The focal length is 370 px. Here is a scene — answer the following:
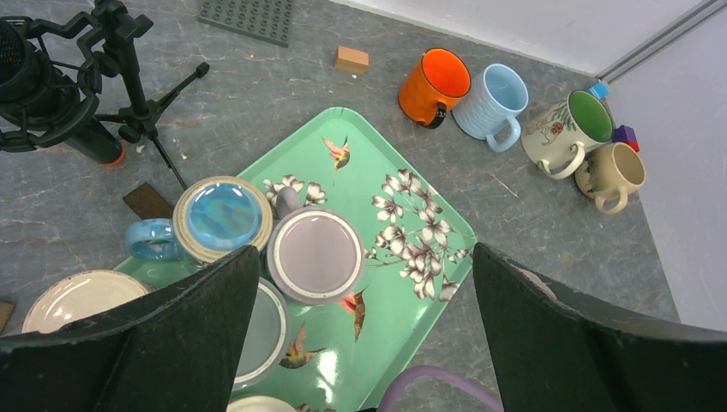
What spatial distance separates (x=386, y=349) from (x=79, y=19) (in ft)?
1.437

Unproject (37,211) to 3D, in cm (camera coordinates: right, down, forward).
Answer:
(-33.8, 0.4, 37.3)

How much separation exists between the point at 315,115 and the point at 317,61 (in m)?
0.098

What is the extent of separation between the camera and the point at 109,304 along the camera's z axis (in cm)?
25.2

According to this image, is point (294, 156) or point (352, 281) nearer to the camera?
point (352, 281)

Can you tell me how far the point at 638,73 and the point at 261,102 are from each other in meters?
0.846

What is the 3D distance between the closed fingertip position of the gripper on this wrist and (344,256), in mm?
243

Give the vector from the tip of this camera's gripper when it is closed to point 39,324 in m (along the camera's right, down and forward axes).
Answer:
(-0.210, 0.057, 0.087)

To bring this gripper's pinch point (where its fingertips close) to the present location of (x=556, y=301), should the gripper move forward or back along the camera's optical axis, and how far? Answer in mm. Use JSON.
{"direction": "back", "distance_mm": 62}

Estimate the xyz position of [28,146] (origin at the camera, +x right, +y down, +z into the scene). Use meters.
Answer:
(-0.233, -0.042, 0.251)

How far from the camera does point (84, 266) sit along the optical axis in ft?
1.223

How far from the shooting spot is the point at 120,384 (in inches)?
2.58

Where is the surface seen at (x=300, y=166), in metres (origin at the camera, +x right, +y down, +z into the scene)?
(-0.093, -0.055, 0.498)

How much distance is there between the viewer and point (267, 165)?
1.564 feet

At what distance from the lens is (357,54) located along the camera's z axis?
22.72 inches

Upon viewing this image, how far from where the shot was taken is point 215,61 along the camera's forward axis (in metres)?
0.507

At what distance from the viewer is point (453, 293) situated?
1.652ft

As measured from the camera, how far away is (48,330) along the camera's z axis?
0.236 meters

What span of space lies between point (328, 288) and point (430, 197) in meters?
0.248

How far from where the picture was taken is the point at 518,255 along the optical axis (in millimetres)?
597

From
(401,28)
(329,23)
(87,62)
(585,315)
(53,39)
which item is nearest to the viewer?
(585,315)

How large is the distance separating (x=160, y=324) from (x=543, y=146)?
0.687 m

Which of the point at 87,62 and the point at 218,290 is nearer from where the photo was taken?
the point at 218,290

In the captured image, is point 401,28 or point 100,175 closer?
point 100,175

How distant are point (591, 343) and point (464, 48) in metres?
0.748

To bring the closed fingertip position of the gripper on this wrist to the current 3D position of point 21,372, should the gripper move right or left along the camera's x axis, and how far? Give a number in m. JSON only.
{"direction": "left", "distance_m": 0.043}

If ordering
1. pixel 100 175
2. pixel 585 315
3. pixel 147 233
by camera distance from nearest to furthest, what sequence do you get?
pixel 585 315
pixel 147 233
pixel 100 175
